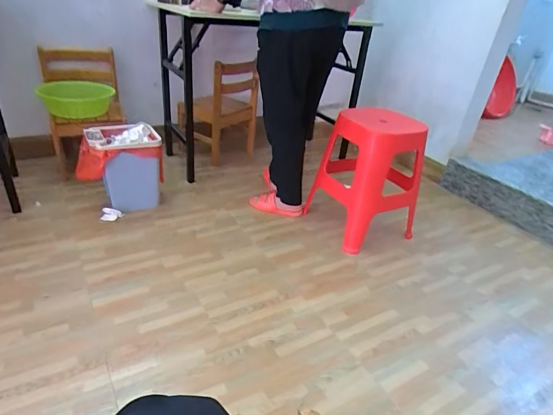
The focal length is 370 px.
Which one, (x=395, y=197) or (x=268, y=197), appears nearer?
(x=395, y=197)

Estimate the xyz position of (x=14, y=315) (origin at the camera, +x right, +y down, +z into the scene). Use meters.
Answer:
(-0.743, 0.304, 1.027)

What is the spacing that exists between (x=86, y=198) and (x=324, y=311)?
116.3 centimetres

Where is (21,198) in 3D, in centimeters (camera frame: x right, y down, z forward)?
(-110.2, -3.6, 158.7)

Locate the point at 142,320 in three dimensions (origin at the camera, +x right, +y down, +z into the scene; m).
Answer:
(-0.391, 0.331, 1.071)

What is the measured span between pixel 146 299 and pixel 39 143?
1.145 meters

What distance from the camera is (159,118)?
2.263 meters

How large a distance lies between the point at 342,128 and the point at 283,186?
0.548m

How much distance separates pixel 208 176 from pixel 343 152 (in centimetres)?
84.5

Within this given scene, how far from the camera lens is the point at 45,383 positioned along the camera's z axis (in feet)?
2.797

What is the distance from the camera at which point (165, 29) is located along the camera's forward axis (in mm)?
1906

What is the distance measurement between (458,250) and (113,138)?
152.7cm

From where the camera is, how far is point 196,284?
1.249m

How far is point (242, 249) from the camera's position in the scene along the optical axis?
1.429 meters

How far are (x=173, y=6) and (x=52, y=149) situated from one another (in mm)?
888

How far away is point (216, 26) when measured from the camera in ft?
6.157

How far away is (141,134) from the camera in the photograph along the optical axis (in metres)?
1.542

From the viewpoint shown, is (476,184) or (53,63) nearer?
(53,63)

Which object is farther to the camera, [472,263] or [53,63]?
[53,63]

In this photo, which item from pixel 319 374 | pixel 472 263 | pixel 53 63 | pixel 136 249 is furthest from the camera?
pixel 53 63

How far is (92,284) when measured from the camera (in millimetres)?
1171

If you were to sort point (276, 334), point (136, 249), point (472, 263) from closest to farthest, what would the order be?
point (276, 334) < point (136, 249) < point (472, 263)

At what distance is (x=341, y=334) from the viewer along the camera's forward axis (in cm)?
110.3
